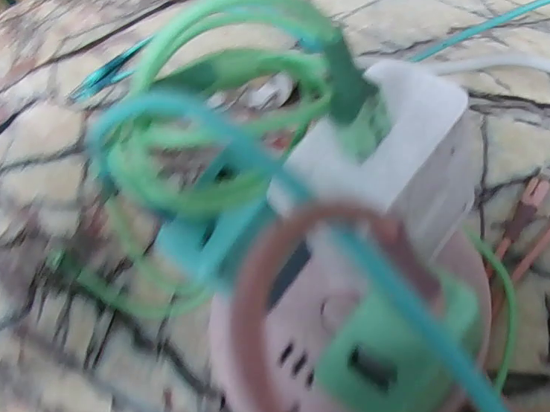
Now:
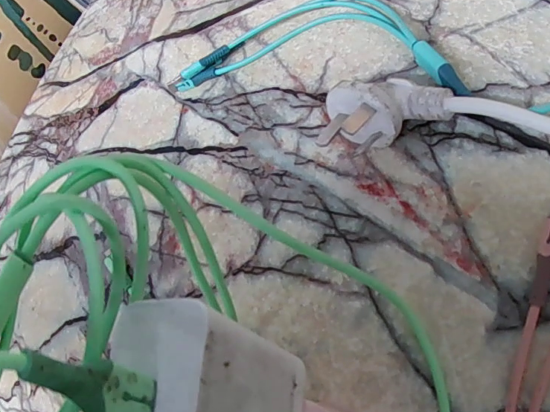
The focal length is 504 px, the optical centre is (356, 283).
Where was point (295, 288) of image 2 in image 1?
hidden
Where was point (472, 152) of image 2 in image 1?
hidden
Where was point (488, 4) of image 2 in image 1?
out of view
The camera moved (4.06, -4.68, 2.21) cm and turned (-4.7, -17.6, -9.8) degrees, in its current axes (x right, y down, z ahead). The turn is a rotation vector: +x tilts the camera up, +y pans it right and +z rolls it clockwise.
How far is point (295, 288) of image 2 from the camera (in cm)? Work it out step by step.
Same point in image 1: hidden, so can't triangulate
Depth by eye ≈ 20.4 cm
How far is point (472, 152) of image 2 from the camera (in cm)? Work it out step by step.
Same point in image 1: hidden, so can't triangulate
Depth by eye ≈ 19.0 cm
